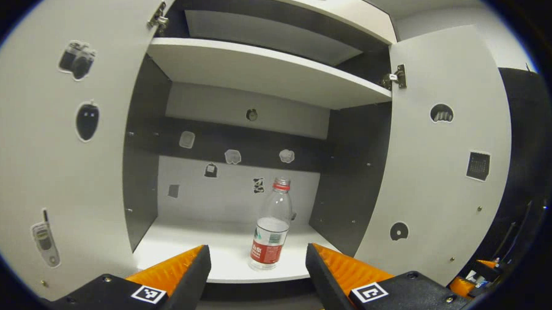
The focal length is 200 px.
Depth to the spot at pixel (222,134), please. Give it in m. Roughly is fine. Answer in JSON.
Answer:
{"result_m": 0.53}
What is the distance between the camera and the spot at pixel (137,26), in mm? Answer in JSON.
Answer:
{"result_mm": 145}
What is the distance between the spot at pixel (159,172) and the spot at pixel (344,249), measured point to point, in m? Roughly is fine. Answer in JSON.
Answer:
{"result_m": 0.55}
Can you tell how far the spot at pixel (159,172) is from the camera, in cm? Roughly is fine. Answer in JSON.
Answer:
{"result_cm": 48}
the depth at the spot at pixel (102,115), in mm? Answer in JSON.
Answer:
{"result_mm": 141}
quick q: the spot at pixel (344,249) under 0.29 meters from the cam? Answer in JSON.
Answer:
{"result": false}
